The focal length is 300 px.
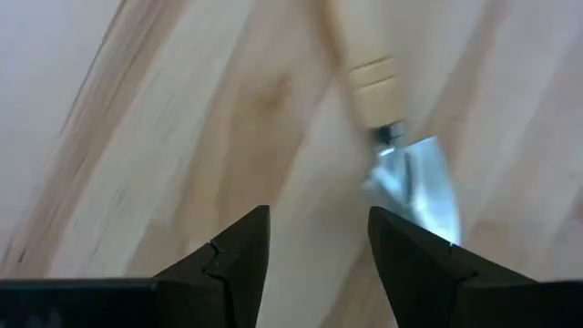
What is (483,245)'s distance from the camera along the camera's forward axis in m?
0.16

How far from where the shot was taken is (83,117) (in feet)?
0.44

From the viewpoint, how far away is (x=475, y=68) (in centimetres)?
15.5

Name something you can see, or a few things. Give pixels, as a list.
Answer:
- silver blade (421,186)

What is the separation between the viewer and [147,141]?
141mm

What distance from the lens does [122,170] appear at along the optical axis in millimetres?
140

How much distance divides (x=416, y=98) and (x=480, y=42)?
0.150 ft

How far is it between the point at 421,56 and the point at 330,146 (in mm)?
66

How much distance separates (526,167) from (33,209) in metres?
0.25

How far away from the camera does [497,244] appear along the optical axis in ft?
0.54

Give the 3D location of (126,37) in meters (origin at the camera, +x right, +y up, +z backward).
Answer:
(-0.077, 0.060, -0.135)

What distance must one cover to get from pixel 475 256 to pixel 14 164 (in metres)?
0.18

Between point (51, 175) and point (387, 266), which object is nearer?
point (387, 266)

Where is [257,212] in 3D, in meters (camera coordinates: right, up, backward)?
(-0.012, -0.015, -0.098)

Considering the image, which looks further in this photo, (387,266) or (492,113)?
(492,113)

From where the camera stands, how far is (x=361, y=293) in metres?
0.16

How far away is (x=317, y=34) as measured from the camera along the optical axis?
14.6cm
